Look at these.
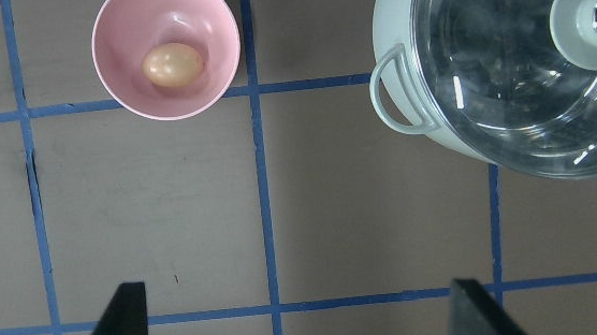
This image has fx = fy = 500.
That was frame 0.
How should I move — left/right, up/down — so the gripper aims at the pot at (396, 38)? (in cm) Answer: Right: 10.0 centimeters / up: 9.3 centimeters
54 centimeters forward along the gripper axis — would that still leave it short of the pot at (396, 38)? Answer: No
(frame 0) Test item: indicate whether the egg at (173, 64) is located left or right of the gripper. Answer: Left
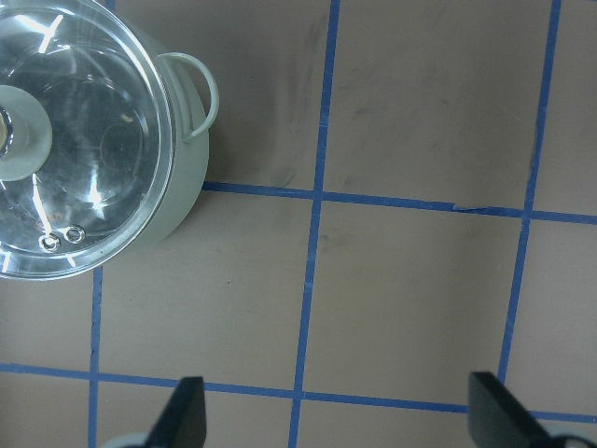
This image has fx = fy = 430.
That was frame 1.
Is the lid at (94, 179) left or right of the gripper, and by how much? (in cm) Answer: Left: 20.7 centimeters
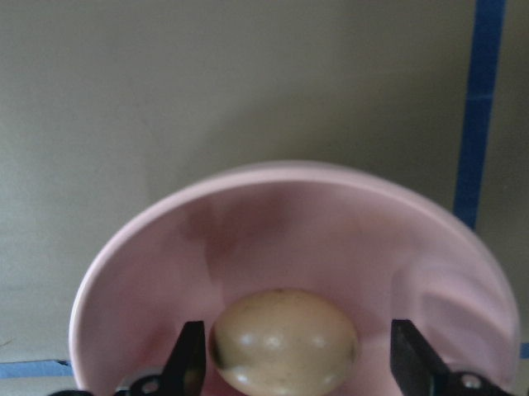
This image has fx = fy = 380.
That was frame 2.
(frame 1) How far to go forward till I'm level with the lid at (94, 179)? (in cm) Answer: 25.4 centimeters
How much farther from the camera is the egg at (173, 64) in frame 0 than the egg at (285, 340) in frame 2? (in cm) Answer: 33.4 centimeters
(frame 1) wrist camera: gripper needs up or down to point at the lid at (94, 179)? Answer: Up
